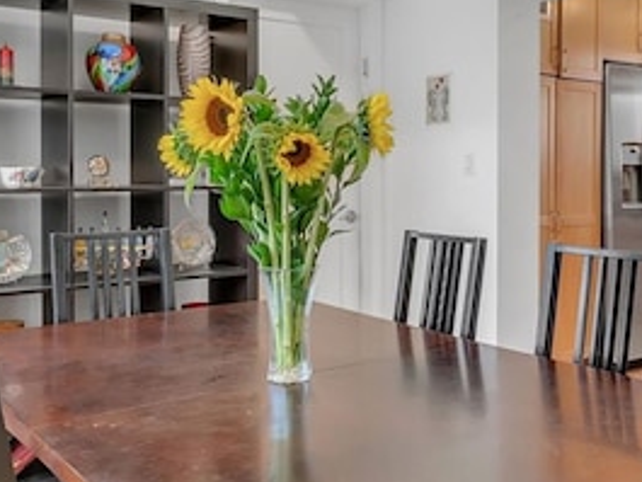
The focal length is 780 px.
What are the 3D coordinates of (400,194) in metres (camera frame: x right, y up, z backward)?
(0.47, 0.27, -4.43)

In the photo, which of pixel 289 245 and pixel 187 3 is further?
pixel 187 3

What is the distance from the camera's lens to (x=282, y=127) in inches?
59.9

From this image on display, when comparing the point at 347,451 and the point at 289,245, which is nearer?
the point at 347,451

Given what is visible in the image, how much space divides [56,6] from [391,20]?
6.12 ft

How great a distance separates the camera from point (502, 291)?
12.6 ft

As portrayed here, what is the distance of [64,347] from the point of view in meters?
2.12

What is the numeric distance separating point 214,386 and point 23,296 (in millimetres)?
2187

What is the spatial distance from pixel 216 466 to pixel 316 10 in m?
3.58

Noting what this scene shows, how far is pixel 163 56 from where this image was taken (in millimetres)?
3551

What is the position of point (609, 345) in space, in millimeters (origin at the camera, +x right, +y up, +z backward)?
(707, -255, -1847)

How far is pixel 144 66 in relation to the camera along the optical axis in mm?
3705

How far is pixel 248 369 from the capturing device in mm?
1817

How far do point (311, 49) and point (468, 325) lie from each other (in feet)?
8.60

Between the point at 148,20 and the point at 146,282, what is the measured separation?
123cm

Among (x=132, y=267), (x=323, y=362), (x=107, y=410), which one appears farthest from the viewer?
(x=132, y=267)

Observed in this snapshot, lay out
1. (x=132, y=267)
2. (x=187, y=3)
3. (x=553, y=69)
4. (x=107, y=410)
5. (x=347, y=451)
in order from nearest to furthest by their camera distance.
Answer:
1. (x=347, y=451)
2. (x=107, y=410)
3. (x=132, y=267)
4. (x=187, y=3)
5. (x=553, y=69)

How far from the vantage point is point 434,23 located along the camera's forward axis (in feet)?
13.6

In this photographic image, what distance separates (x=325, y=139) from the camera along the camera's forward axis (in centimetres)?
154

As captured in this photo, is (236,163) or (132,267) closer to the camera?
(236,163)

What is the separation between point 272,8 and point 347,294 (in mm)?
1671

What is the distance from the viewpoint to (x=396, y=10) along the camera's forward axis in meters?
4.42

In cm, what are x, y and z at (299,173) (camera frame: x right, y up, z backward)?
(-4, 13, -153)
